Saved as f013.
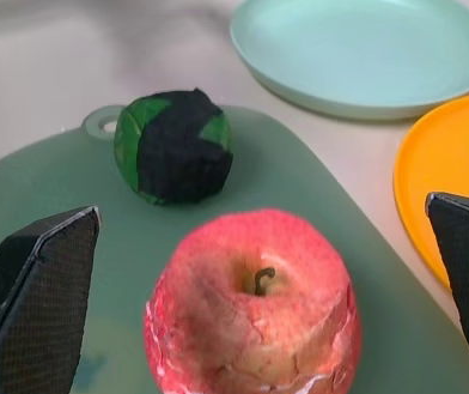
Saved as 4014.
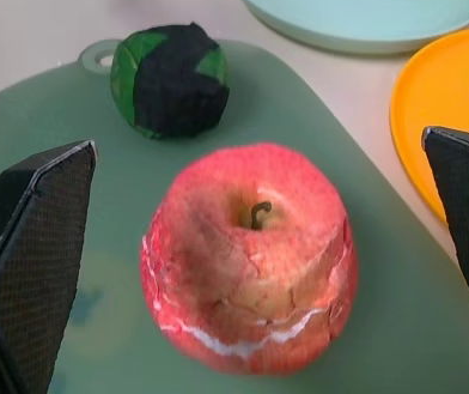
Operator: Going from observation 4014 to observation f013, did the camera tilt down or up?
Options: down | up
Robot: up
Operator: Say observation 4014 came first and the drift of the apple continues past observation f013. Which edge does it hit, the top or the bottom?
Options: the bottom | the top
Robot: the bottom
